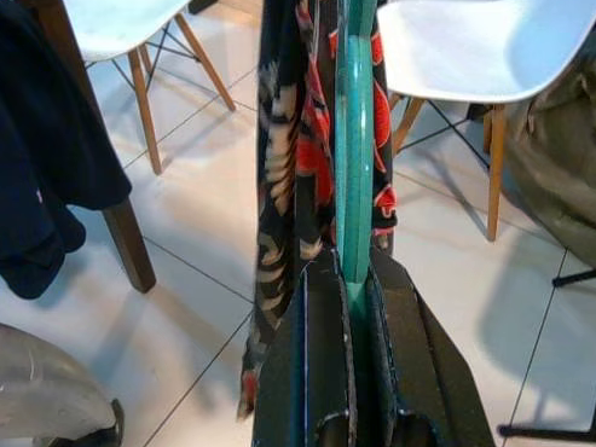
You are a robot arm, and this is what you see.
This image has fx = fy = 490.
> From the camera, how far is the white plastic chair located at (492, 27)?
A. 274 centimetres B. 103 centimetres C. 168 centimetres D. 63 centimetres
B. 103 centimetres
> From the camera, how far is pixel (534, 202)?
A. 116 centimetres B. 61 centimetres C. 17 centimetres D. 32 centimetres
A. 116 centimetres
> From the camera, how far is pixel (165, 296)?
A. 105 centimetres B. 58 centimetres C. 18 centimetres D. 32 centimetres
A. 105 centimetres
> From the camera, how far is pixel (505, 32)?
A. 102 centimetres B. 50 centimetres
A. 102 centimetres
